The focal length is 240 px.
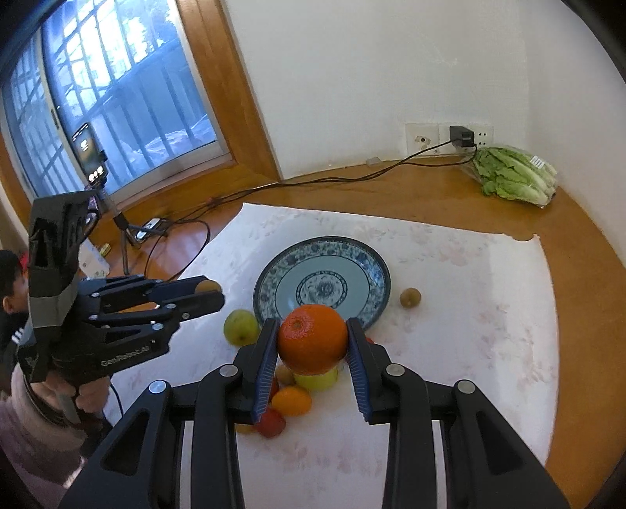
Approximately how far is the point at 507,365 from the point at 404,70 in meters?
0.58

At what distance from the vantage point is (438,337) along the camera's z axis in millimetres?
231

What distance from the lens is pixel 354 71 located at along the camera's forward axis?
1.304 ft

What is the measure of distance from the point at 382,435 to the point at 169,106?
1.00 metres

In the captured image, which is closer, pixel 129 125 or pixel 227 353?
pixel 227 353

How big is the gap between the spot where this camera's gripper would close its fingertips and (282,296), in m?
0.19

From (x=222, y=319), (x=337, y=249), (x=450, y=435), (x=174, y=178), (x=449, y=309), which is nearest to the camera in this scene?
(x=450, y=435)

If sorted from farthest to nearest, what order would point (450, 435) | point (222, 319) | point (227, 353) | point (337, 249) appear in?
1. point (337, 249)
2. point (222, 319)
3. point (227, 353)
4. point (450, 435)

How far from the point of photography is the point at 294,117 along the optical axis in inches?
18.74

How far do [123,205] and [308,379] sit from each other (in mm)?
855

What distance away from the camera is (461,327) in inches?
9.02

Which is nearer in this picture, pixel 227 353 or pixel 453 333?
pixel 453 333

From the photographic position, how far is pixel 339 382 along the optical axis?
227mm

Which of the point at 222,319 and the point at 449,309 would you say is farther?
the point at 222,319

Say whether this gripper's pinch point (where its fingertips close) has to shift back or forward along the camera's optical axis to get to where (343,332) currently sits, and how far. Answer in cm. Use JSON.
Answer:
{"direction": "back", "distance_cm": 2.6}

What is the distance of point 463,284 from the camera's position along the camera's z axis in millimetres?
264

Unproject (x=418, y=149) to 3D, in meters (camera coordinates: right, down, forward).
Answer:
(0.261, -0.281, 0.511)

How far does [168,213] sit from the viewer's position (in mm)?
627

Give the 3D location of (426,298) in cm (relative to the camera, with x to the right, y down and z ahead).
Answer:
(13.7, 4.3, 26.8)

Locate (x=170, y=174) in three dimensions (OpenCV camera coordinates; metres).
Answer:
(-0.460, -0.285, 0.639)

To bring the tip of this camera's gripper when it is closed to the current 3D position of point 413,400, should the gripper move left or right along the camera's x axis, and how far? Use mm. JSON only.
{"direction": "right", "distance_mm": 28}

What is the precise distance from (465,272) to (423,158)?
374 mm

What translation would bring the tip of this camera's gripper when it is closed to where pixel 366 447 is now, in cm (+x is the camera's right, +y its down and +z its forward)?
(4.8, 13.5, 4.4)

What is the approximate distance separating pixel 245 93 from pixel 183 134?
0.44 metres

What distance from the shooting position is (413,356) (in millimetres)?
225

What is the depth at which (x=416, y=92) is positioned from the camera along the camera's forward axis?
417 mm

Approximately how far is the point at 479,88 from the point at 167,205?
3.016 ft
